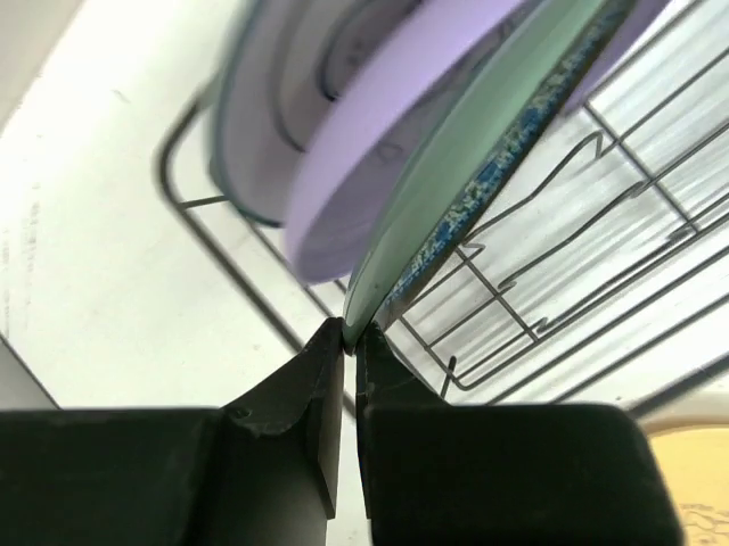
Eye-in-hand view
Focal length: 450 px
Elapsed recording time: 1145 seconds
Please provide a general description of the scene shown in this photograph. A dark two-fingered gripper is closed around the edge of a green dish with a speckled blue band. Other dishes, including a lavender one, stand upright in a dark wire rack. The rack rests on a white surface, and part of a yellow round object is visible in the lower right corner.
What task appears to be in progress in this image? Handling a dish at a rack
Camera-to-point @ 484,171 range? 11.6 cm
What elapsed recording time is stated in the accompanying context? 1145 seconds
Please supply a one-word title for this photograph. Dishes
